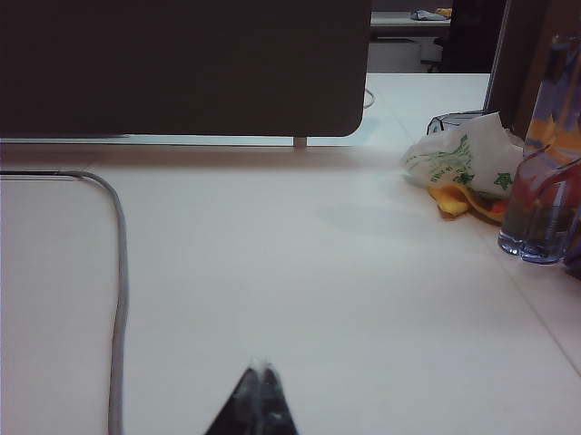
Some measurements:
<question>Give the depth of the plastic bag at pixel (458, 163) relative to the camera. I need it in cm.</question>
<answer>Depth: 45 centimeters.</answer>
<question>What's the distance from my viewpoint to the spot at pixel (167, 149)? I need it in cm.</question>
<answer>Estimated at 65 centimeters.</answer>
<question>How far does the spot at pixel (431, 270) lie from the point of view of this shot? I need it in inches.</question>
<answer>Its depth is about 15 inches.</answer>
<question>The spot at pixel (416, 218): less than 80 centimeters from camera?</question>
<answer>Yes</answer>
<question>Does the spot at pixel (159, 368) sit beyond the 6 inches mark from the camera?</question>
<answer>Yes</answer>
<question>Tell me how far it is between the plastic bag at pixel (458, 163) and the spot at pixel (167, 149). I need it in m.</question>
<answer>Looks like 0.43 meters.</answer>
